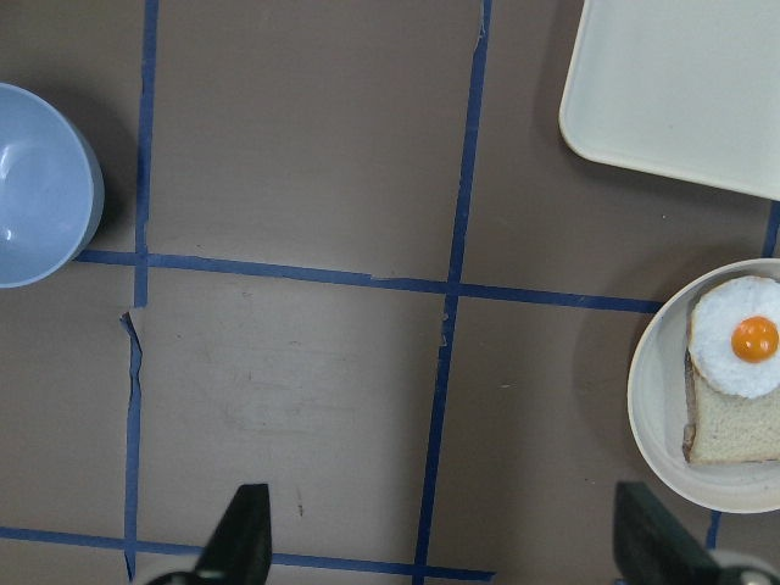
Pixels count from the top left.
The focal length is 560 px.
> TCP to the fried egg, side/vertical/depth components?
The fried egg is 240mm to the right, 12mm up and 257mm forward.
> Figure out the distance from the fingertips to the bread.
Around 375mm, I'd say.
